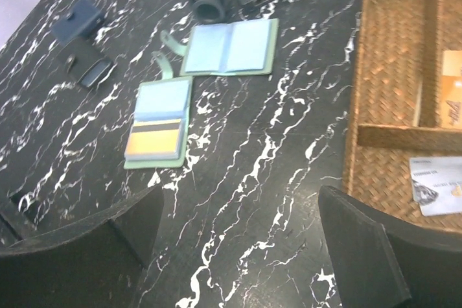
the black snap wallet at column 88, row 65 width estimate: 70 millimetres
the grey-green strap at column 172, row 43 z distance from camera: 483 millimetres
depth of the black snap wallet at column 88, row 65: 513 millimetres
